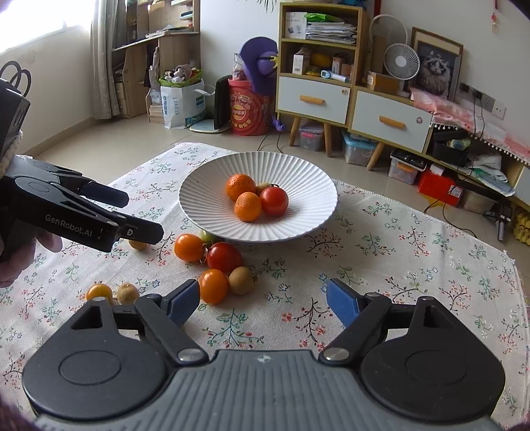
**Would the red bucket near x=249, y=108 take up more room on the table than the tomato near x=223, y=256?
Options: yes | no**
yes

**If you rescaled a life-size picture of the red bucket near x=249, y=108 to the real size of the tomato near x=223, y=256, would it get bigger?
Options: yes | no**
no

